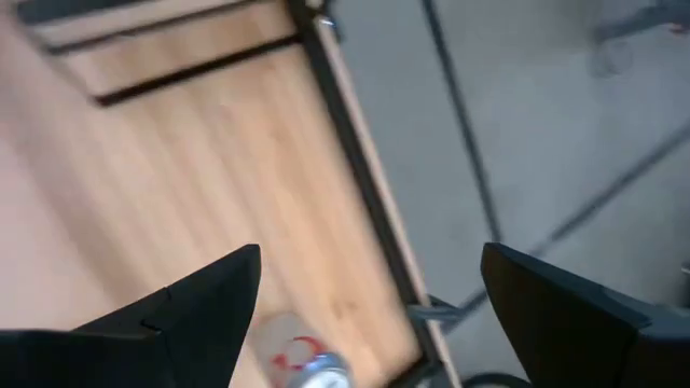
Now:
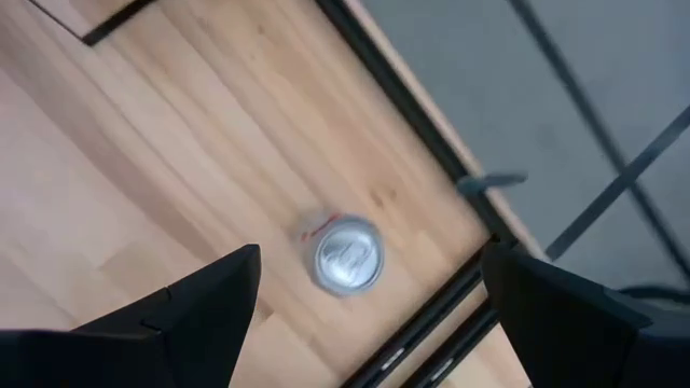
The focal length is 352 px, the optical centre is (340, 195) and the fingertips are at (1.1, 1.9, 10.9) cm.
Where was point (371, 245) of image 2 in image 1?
[345, 382]
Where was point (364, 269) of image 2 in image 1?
out of view
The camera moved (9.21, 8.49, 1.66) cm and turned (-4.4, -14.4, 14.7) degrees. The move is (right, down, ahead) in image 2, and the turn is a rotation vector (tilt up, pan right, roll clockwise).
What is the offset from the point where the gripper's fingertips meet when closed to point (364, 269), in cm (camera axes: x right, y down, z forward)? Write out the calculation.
Match in image 1: out of view, so can't triangulate
Depth: about 26.8 cm
Right of the camera = (x - centre x) * depth / focal length = (364 - 340) * 26.8 / 352 = 1.8 cm
Down from the camera = (y - centre y) * depth / focal length = (269 - 195) * 26.8 / 352 = 5.6 cm
From the fingertips = (right, down, depth) - fingertips = (1.8, 5.6, 26.8) - (1.1, 1.9, 10.9) = (0.7, 3.7, 15.9) cm
Between the fingers? no
